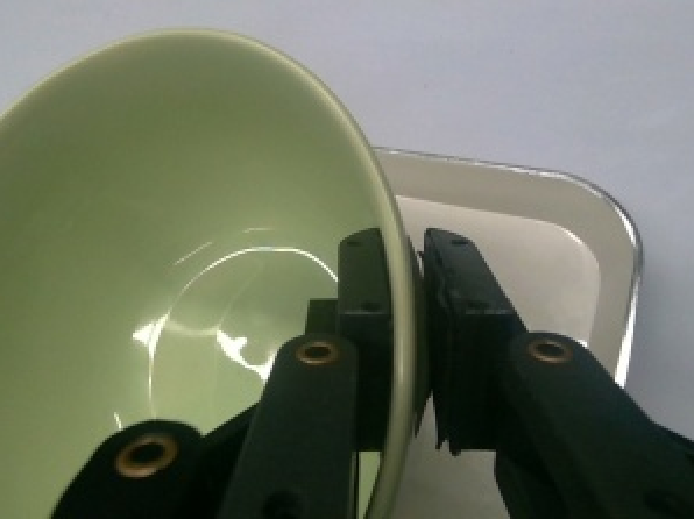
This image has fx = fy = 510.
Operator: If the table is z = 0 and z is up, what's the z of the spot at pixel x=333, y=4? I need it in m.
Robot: Its height is 0.00 meters.
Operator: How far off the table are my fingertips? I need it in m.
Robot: I'd estimate 0.06 meters.
